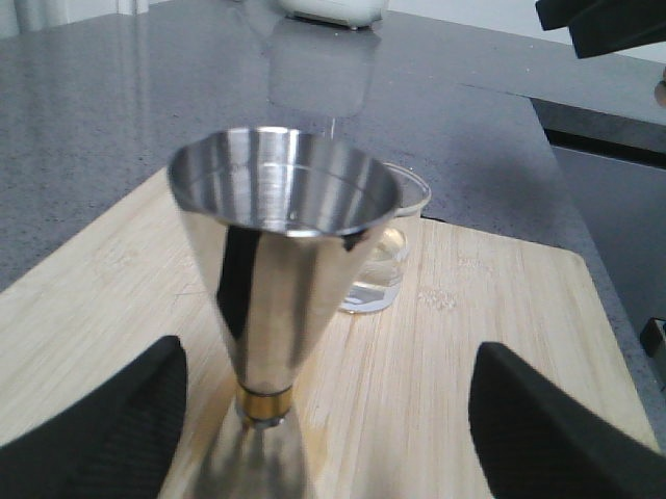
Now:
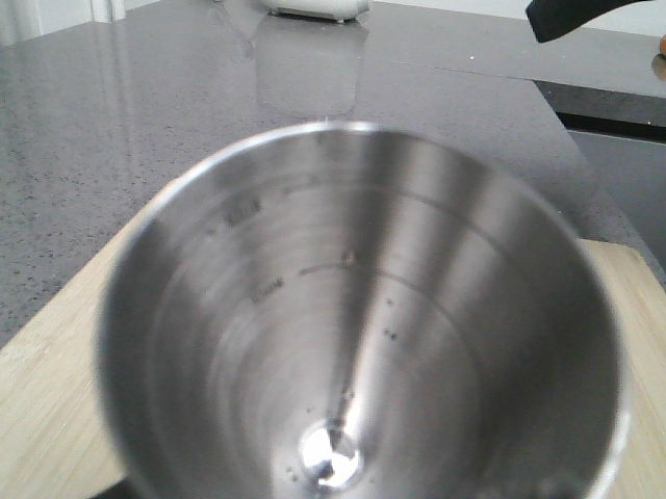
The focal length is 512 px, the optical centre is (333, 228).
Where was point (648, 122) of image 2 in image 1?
[640, 146]
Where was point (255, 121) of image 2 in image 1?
[256, 116]
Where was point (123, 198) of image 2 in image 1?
[125, 175]
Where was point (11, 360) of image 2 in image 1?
[12, 299]
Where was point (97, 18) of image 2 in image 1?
[121, 10]
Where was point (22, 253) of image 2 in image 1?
[30, 216]
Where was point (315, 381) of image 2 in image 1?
hidden
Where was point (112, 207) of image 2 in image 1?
[114, 183]
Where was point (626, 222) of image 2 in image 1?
[586, 234]
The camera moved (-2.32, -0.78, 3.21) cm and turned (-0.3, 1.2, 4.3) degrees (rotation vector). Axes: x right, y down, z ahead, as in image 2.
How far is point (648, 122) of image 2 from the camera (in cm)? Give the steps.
Match in image 1: (640, 146)
Lens distortion: small
Without the rotation = (640, 146) rotated by (0.3, -1.2, -4.3) degrees = (619, 122)
Disparity in x = 619 - 648 = -29 px
Pixels from centre = 619 - 333 = 286 px
Depth = (focal length * move right - pixels from centre * move ahead) / disparity = (512 * (-2.32) - 286 * 3.21) / (-29) = (-1187.84 - 918.06) / (-29) = -2105.9 / (-29) = 72.6 cm
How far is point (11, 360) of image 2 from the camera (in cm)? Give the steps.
Match in image 1: (12, 299)
Lens distortion: small
Without the rotation = (12, 299) rotated by (0.3, -1.2, -4.3) degrees = (3, 322)
Disparity in y = 322 - 360 = -38 px
Pixels from centre = 322 - 228 = 94 px
Depth = (focal length * move down - pixels from centre * move ahead) / disparity = (512 * (-0.78) - 94 * 3.21) / (-38) = (-399.36 - 301.74) / (-38) = -701.1 / (-38) = 18.4 cm
